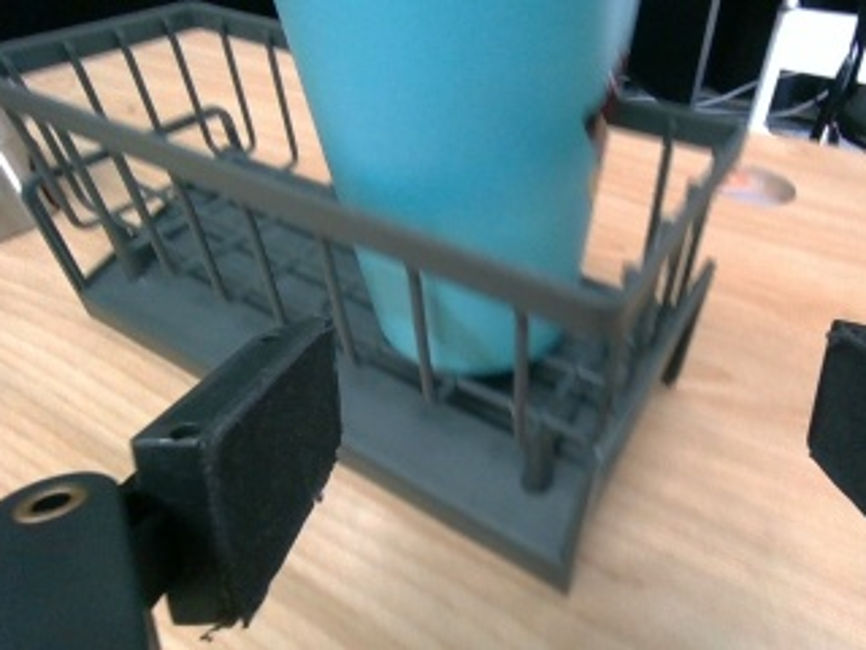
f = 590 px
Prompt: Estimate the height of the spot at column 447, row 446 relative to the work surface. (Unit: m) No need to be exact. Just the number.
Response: 0.02

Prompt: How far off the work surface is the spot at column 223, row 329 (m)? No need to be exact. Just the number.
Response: 0.02

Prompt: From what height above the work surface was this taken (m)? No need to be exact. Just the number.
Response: 0.17

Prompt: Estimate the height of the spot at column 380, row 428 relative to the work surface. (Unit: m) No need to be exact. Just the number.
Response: 0.02

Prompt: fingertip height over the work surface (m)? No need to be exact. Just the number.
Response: 0.09

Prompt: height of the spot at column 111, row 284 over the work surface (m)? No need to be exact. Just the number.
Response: 0.02

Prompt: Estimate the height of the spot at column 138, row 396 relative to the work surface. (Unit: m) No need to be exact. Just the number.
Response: 0.00

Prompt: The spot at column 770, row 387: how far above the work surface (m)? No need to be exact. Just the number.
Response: 0.00

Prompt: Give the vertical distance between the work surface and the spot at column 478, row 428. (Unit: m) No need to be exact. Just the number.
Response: 0.02

